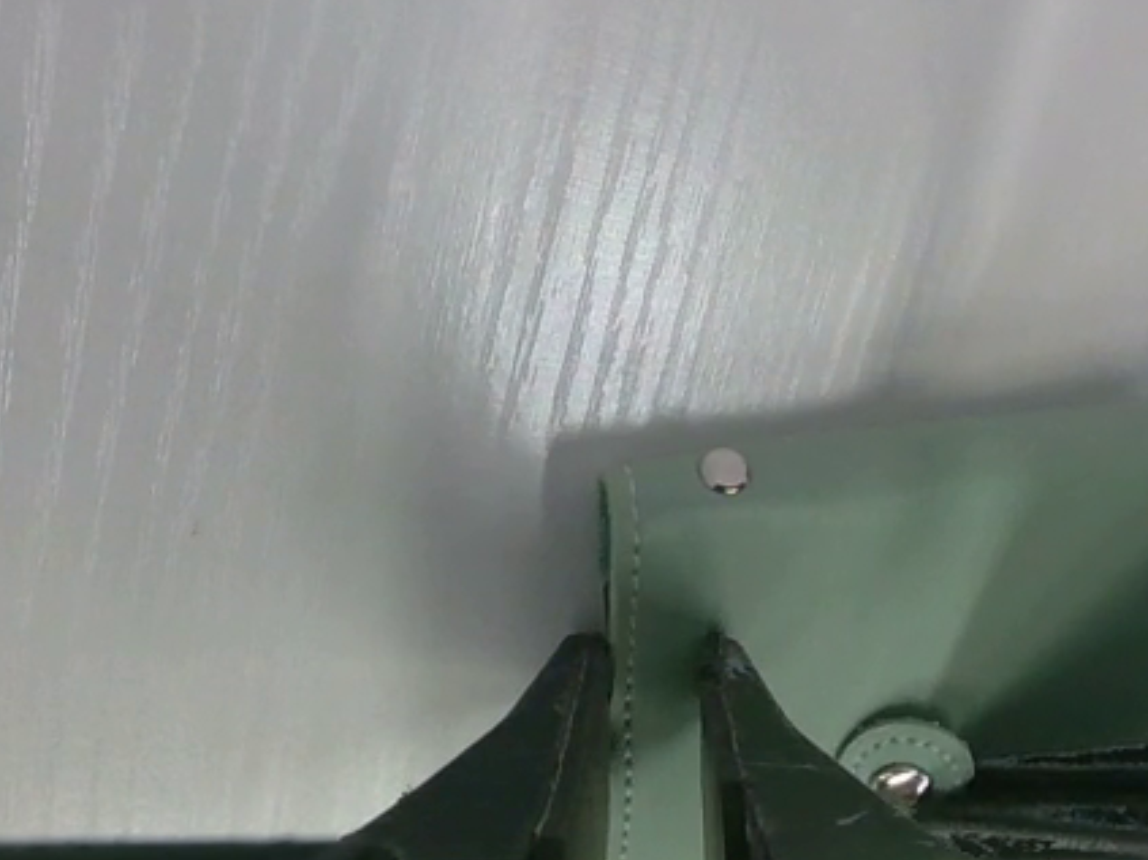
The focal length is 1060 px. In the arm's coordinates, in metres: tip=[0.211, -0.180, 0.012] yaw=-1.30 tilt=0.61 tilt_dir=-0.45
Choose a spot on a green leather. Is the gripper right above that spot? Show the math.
Green leather: at (989, 552)
Going straight down, the gripper lands at: (655, 664)
Gap right in the image ≈ 0.046 m
Gap up in the image ≈ 0.013 m
Image right, in the arm's axes = (cos(yaw), sin(yaw)) = (cos(-1.30), sin(-1.30)) = (0.267, -0.964)
Image up, in the arm's axes = (-sin(yaw), cos(yaw)) = (0.964, 0.267)
Move = gap right × image right + gap up × image up = 0.046 × (0.267, -0.964) + 0.013 × (0.964, 0.267) = (0.025, -0.041) m
Target = tip + move = (0.211, -0.180) + (0.025, -0.041) = (0.236, -0.221) m
Length of the move = √(0.025² + (-0.041)²) = 0.048 m
Lined up (within 0.02 m)? 0.048 ≥ 0.02, so no
